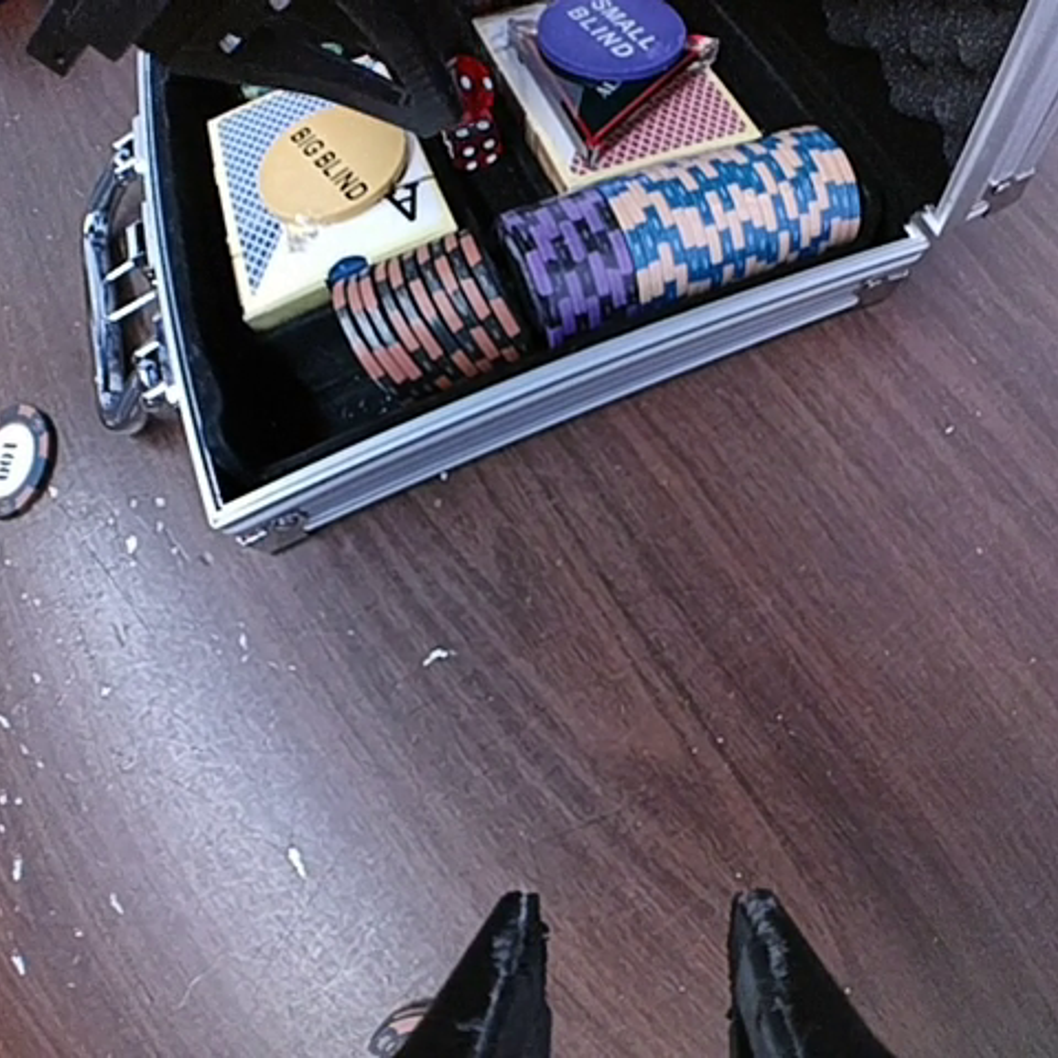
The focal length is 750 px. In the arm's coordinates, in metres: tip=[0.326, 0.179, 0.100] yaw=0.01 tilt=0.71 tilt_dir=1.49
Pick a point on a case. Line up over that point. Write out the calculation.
Case: pixel (179, 340)
Spot straight below the gripper: (613, 845)
Offset right in the image ≈ -0.116 m
Offset up in the image ≈ 0.124 m
Image right, in the arm's axes = (cos(yaw), sin(yaw)) = (cos(0.01), sin(0.01)) = (1.000, 0.010)
Image up, in the arm's axes = (-sin(yaw), cos(yaw)) = (-0.010, 1.000)
Move = offset right × image right + offset up × image up = -0.116 × (1.000, 0.010) + 0.124 × (-0.010, 1.000) = (-0.117, 0.123) m
Target = tip + move = (0.326, 0.179) + (-0.117, 0.123) = (0.209, 0.302) m
Length of the move = √((-0.117)² + 0.123²) = 0.170 m
Lined up already (within 0.02 m)? 0.170 ≥ 0.02, so no
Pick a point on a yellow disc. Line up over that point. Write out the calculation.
Yellow disc: pixel (340, 159)
Spot straight below the gripper: (613, 845)
Offset right in the image ≈ -0.079 m
Offset up in the image ≈ 0.184 m
Image right, in the arm's axes = (cos(yaw), sin(yaw)) = (cos(0.01), sin(0.01)) = (1.000, 0.010)
Image up, in the arm's axes = (-sin(yaw), cos(yaw)) = (-0.010, 1.000)
Move = offset right × image right + offset up × image up = -0.079 × (1.000, 0.010) + 0.184 × (-0.010, 1.000) = (-0.081, 0.183) m
Target = tip + move = (0.326, 0.179) + (-0.081, 0.183) = (0.245, 0.362) m
Length of the move = √((-0.081)² + 0.183²) = 0.200 m
Lined up already (within 0.02 m)? 0.200 ≥ 0.02, so no
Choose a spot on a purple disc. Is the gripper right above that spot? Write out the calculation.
Purple disc: pixel (589, 38)
Spot straight below the gripper: (613, 845)
Offset right in the image ≈ -0.007 m
Offset up in the image ≈ 0.224 m
Image right, in the arm's axes = (cos(yaw), sin(yaw)) = (cos(0.01), sin(0.01)) = (1.000, 0.010)
Image up, in the arm's axes = (-sin(yaw), cos(yaw)) = (-0.010, 1.000)
Move = offset right × image right + offset up × image up = -0.007 × (1.000, 0.010) + 0.224 × (-0.010, 1.000) = (-0.009, 0.224) m
Target = tip + move = (0.326, 0.179) + (-0.009, 0.224) = (0.317, 0.403) m
Length of the move = √((-0.009)² + 0.224²) = 0.224 m
Lined up (within 0.02 m)? 0.224 ≥ 0.02, so no
